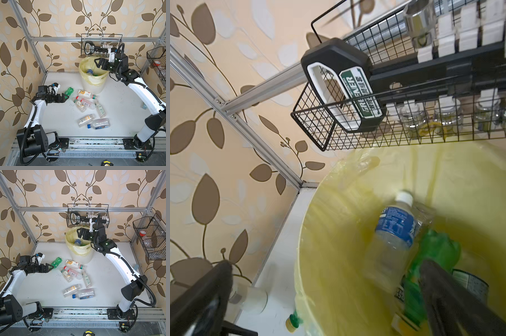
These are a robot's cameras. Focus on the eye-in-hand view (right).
**Question:** Relative to where the hand is now, is the blue-labelled bottle at (394,230) left or right?
**Answer:** right

**Question:** How far ahead, along the approach direction, is the blue-labelled bottle at (394,230) from the gripper fingers? Give it in mm. Just the number.
**Answer:** 191

